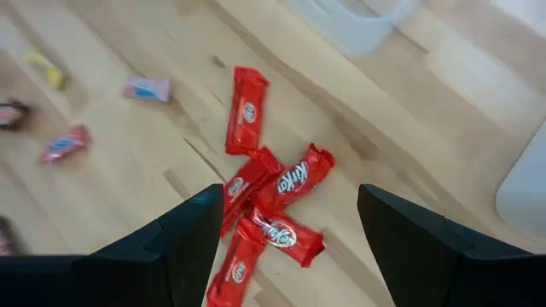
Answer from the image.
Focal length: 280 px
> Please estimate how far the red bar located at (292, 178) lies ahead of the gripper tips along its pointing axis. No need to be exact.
0.13 m
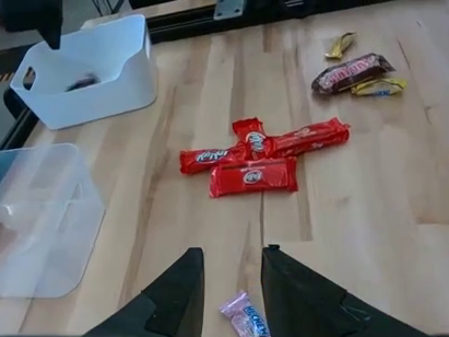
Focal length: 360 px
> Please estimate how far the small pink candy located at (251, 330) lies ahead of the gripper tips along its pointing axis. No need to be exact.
0.13 m
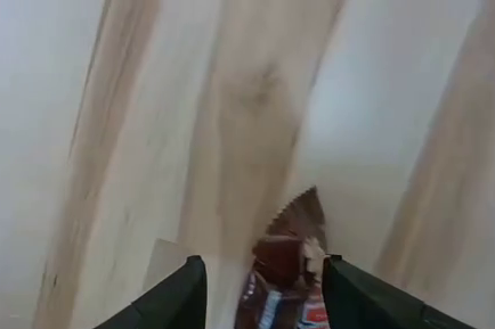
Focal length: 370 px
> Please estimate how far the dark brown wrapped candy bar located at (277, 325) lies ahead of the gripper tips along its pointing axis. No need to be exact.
0.01 m
